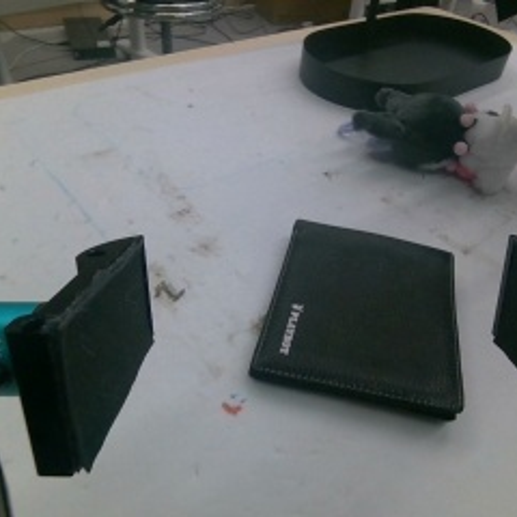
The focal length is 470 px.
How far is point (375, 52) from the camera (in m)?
0.58
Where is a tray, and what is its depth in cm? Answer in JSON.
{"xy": [410, 52], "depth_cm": 59.2}
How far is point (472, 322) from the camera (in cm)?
27.0
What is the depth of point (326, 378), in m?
0.22
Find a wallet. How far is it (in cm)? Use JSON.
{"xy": [356, 341], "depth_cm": 23.5}
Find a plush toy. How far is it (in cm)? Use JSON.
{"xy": [449, 136], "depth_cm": 35.9}
